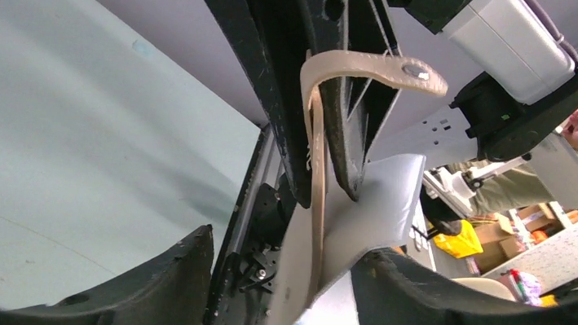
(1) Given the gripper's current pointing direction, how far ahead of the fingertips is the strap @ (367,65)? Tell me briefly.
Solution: Looks like 38 millimetres.
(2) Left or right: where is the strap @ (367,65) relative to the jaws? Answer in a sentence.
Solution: It's right for the strap @ (367,65).
